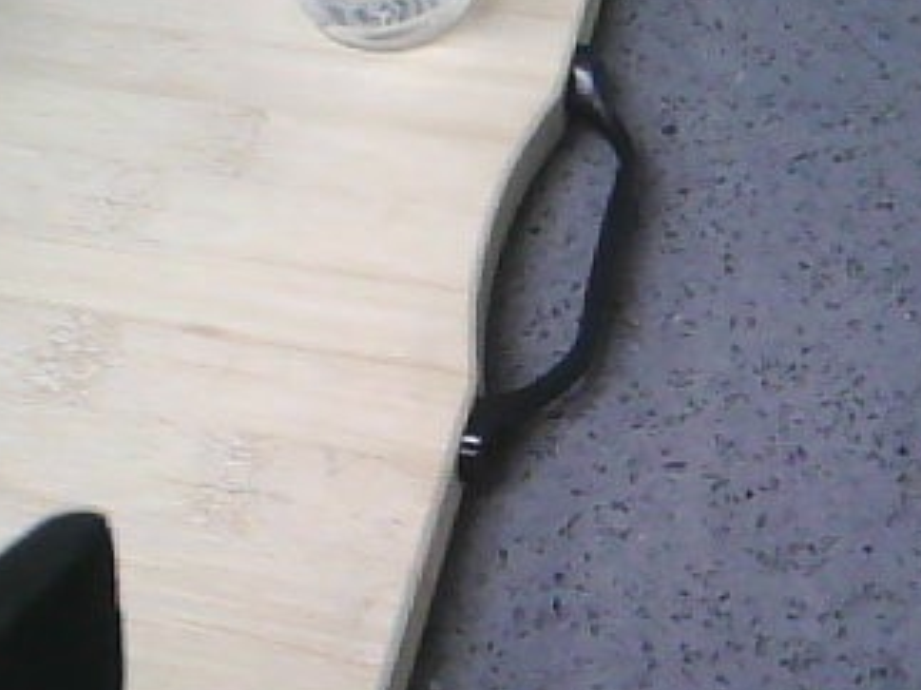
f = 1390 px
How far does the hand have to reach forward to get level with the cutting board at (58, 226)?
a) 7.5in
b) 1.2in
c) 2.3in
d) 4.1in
a) 7.5in
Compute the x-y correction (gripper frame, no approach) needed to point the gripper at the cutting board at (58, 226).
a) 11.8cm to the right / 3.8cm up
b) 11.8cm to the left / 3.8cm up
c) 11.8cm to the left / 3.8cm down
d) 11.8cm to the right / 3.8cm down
c) 11.8cm to the left / 3.8cm down
